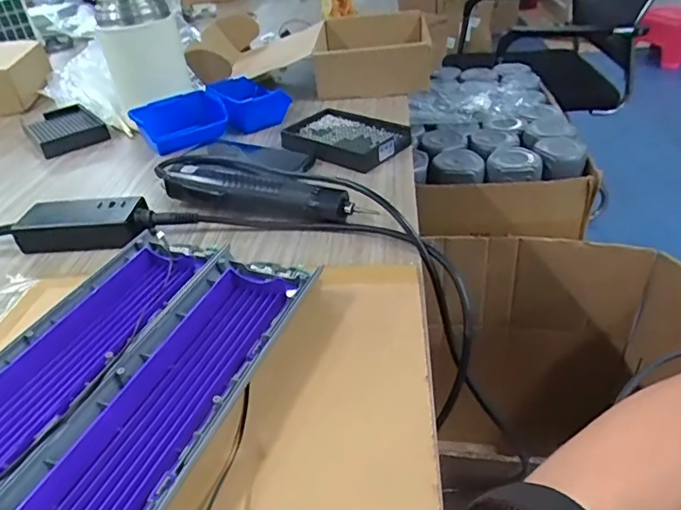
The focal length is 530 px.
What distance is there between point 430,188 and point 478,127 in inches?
9.83

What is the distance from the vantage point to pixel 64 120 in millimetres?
815

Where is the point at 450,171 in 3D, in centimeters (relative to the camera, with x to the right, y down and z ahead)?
(17.9, -13.5, 85.5)

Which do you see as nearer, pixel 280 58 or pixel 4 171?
pixel 4 171

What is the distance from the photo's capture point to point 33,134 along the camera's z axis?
792 millimetres

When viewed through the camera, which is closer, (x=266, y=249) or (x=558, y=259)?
(x=266, y=249)

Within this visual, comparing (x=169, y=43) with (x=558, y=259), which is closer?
(x=169, y=43)

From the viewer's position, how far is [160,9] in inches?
28.68

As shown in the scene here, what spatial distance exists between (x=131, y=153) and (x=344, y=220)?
0.404 m

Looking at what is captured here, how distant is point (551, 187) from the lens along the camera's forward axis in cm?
83.4

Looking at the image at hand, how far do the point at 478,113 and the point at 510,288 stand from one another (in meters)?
0.375

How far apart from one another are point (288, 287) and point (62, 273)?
0.757 ft

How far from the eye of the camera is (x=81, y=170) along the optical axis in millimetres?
713

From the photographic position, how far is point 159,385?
0.335 metres

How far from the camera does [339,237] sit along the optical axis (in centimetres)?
49.3

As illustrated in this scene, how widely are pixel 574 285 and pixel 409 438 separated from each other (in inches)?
27.73

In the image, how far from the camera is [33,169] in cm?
70.6

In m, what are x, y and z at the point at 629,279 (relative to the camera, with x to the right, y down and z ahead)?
(0.481, 0.041, 0.879)

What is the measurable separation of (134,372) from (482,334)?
30.16 inches

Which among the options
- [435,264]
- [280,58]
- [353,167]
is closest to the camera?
[435,264]

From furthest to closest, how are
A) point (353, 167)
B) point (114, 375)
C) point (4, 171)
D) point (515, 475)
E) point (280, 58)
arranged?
point (280, 58) → point (4, 171) → point (353, 167) → point (515, 475) → point (114, 375)

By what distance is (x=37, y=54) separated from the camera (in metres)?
1.023

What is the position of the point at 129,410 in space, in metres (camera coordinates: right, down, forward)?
(-0.127, 0.093, 0.317)
